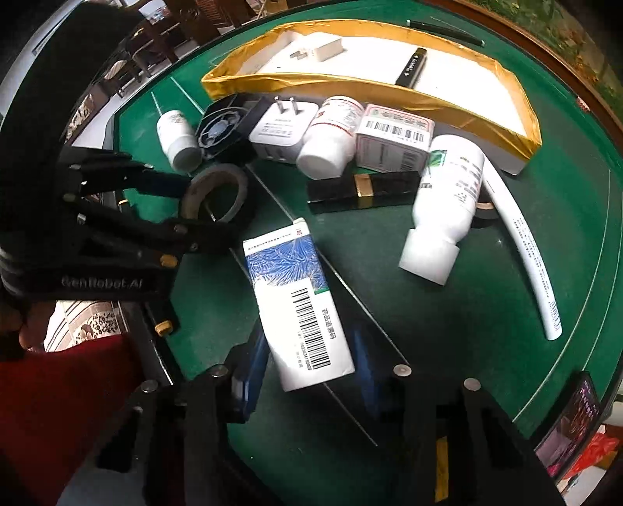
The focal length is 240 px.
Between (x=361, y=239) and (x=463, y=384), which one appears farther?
(x=361, y=239)

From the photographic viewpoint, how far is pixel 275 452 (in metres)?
0.11

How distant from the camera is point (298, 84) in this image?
0.13 metres

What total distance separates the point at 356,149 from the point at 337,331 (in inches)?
4.13

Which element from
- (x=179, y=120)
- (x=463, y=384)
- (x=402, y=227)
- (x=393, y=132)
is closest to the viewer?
(x=463, y=384)

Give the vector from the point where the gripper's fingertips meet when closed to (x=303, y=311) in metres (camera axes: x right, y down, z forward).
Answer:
(-0.004, -0.015, -0.027)

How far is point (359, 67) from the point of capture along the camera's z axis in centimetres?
18.5

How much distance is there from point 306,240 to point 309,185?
0.149ft

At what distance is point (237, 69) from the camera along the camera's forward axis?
0.19 m

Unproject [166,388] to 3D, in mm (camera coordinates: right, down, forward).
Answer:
(-54, 47, 68)

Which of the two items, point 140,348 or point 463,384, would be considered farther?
point 140,348

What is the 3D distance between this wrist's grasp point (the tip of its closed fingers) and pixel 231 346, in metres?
0.05

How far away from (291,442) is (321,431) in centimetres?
2.1

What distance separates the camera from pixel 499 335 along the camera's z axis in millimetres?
110

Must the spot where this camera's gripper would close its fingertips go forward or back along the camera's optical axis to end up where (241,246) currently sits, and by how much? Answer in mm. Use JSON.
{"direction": "forward", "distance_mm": 22}

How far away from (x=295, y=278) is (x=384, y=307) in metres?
0.06

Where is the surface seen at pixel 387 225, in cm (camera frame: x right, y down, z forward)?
(4.7, -2.2, 14.0)

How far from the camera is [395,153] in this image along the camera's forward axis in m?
0.12

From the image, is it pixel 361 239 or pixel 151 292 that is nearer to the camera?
pixel 151 292

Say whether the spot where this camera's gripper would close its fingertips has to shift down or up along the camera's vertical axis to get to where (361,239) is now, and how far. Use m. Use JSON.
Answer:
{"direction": "up", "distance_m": 0.049}

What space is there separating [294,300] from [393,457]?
0.382ft

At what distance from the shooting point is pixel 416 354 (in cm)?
11.8

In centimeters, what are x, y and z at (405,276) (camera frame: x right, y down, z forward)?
(5.4, 0.9, 13.0)

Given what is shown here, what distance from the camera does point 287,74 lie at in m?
0.12

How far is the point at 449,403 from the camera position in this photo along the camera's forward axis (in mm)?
60

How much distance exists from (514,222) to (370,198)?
9.0 cm

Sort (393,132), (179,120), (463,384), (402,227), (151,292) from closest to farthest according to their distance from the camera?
(463,384)
(151,292)
(393,132)
(402,227)
(179,120)
